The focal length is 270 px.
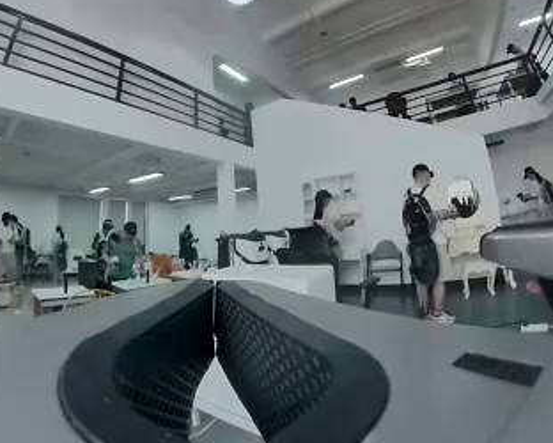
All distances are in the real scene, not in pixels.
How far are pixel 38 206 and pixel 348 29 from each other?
10097mm

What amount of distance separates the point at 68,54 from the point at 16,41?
74.3 cm

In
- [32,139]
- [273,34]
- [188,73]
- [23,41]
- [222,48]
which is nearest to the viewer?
[23,41]

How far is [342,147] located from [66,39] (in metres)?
4.75

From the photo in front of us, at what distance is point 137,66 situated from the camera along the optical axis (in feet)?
10.71

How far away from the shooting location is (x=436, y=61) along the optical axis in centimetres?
757.2

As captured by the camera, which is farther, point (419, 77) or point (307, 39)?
point (419, 77)

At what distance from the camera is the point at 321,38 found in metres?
6.65

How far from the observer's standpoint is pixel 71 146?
3363 mm

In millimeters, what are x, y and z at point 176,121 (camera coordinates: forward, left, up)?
(3810, 1566, 1554)

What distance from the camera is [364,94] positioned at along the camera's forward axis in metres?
8.94

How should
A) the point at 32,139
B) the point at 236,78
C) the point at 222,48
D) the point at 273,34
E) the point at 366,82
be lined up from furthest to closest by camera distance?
1. the point at 366,82
2. the point at 236,78
3. the point at 273,34
4. the point at 222,48
5. the point at 32,139

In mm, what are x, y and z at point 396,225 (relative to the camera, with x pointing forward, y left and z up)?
(4344, -1902, -123)

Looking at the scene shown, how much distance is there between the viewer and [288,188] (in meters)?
5.18

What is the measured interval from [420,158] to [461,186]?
77.2 centimetres

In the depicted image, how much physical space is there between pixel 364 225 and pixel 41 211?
7.76 meters

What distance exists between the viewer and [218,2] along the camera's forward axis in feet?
15.91

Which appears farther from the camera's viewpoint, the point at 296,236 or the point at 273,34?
the point at 273,34

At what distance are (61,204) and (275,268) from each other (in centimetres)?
761.4

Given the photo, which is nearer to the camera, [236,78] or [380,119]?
[380,119]

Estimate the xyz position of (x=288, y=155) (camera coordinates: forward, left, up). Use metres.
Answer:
(5.191, -0.250, 1.281)

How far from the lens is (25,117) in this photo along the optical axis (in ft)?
6.53

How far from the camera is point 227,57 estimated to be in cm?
525.0
